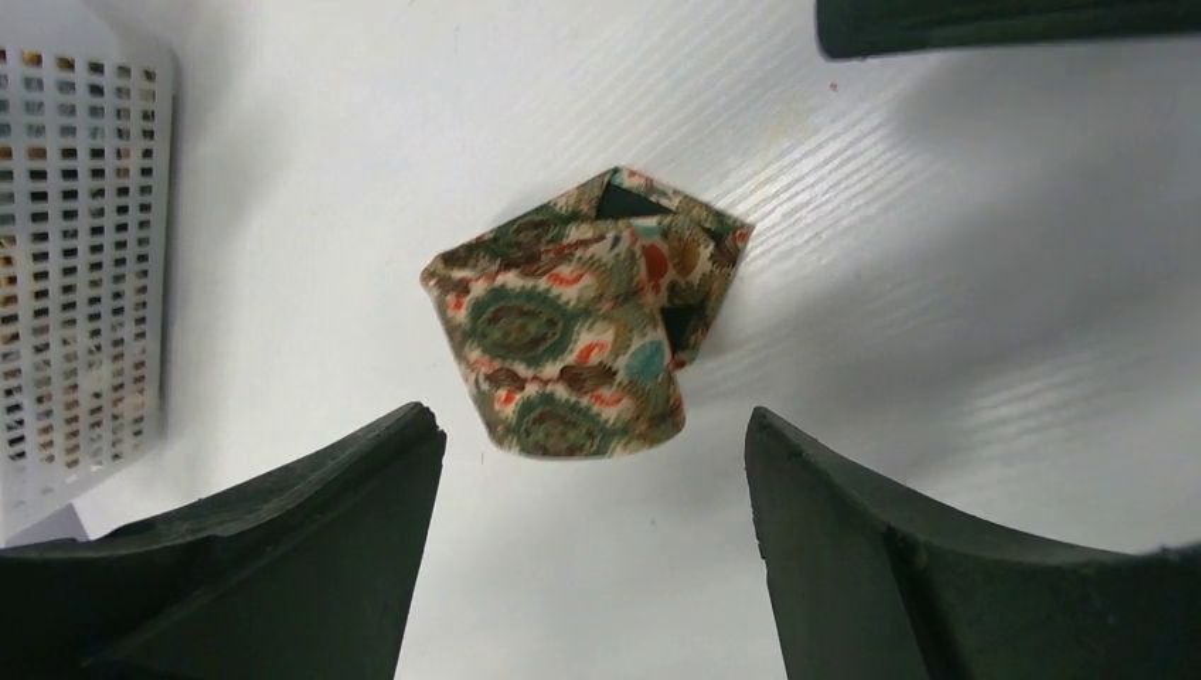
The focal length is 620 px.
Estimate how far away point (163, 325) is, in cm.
40.4
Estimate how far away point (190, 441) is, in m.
0.418
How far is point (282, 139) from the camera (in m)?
0.315
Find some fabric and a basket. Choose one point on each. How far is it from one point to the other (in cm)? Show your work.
Fabric: at (577, 296), depth ≈ 17.4 cm
Basket: at (85, 70), depth ≈ 29.7 cm
Difference in the image plane ≈ 27.4 cm
Depth difference = 29.7 − 17.4 = 12.3 cm
Distance = √(difference in the image plane² + depth difference²) = √(27.4² + 12.3²) = 30.0 cm
